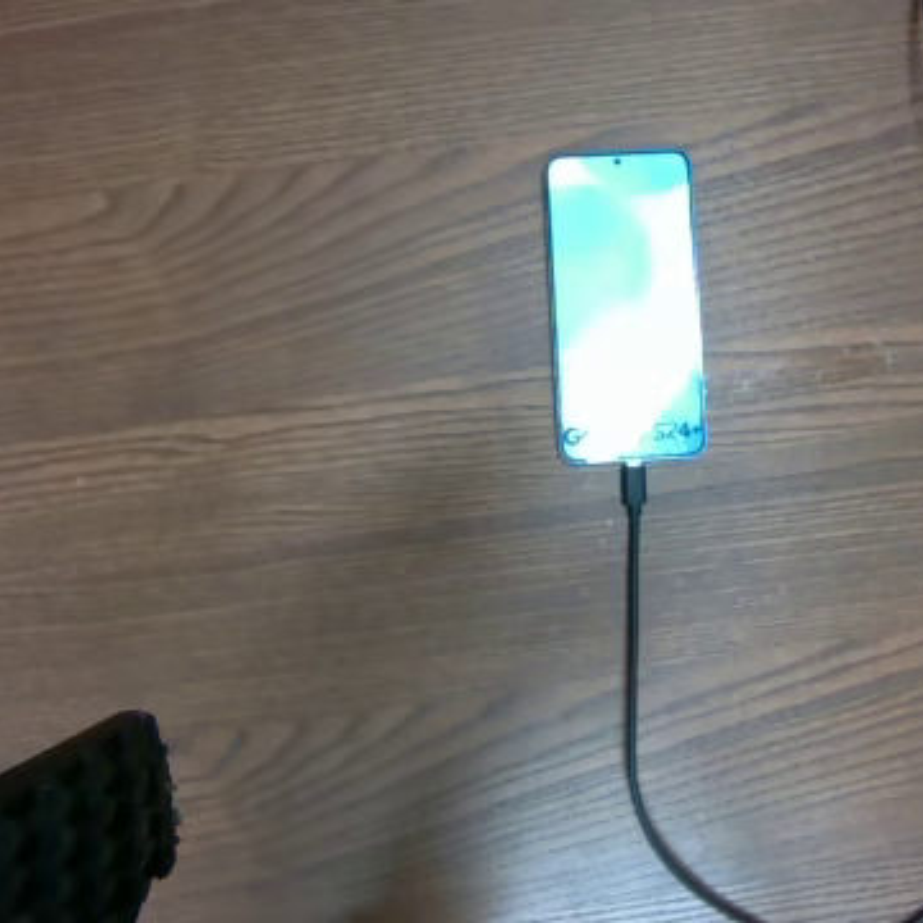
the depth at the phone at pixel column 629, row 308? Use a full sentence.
The range from the camera to the phone at pixel column 629, row 308 is 426 mm.

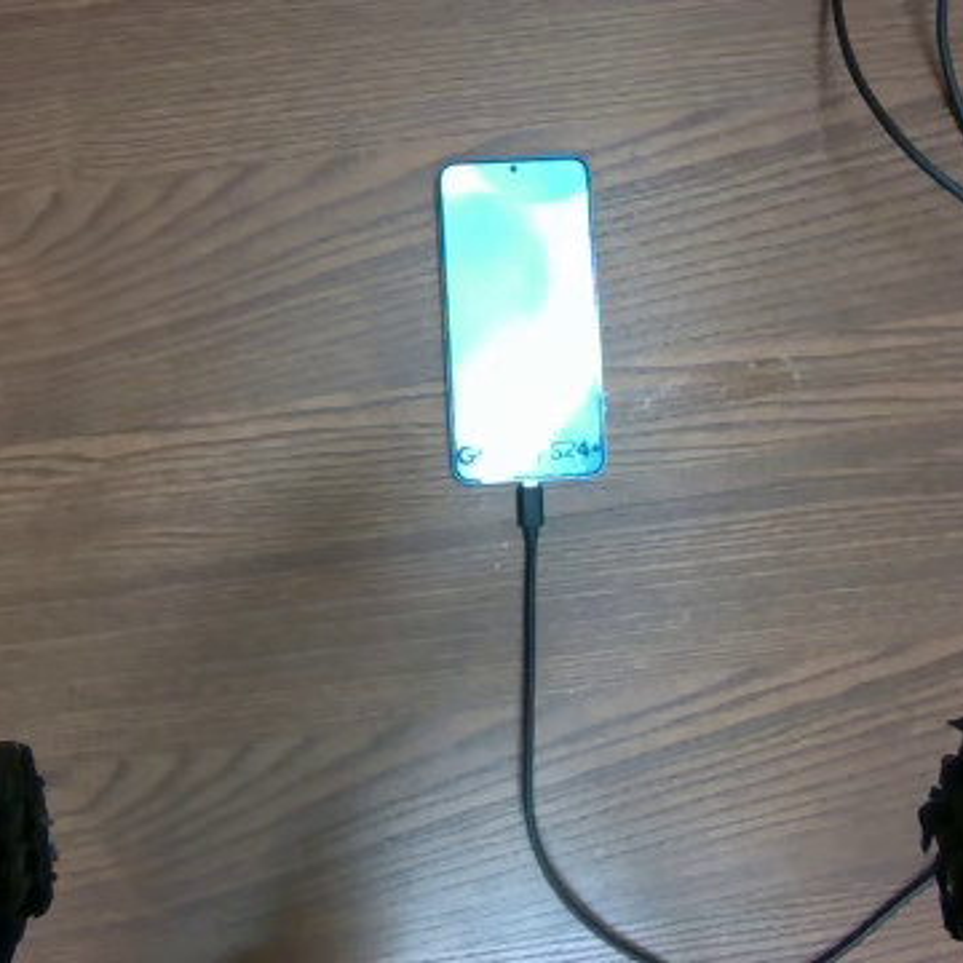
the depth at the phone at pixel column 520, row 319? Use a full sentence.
The range from the camera to the phone at pixel column 520, row 319 is 426 mm.

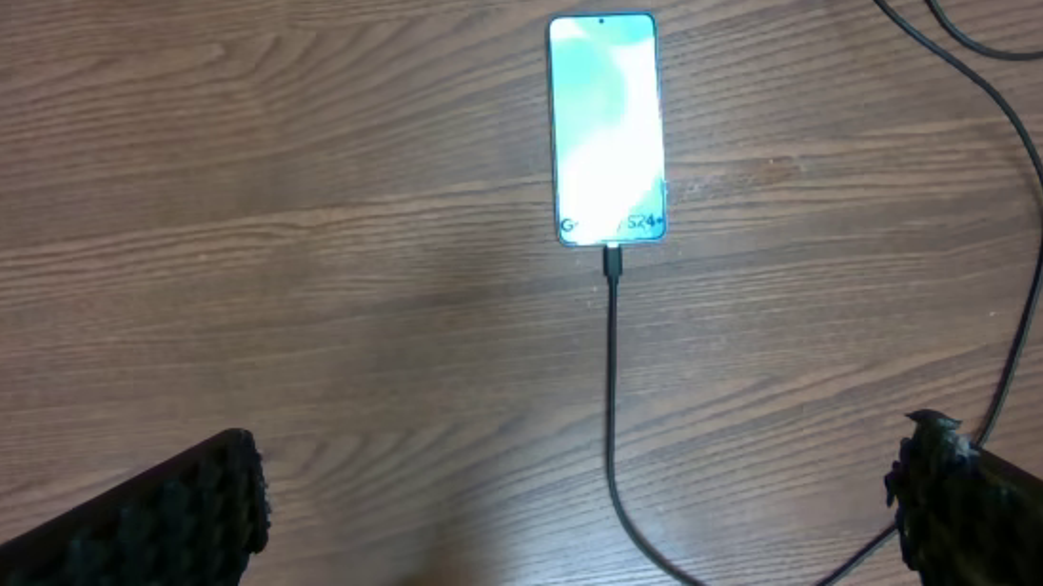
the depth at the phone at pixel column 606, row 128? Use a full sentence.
The range from the camera to the phone at pixel column 606, row 128 is 425 mm.

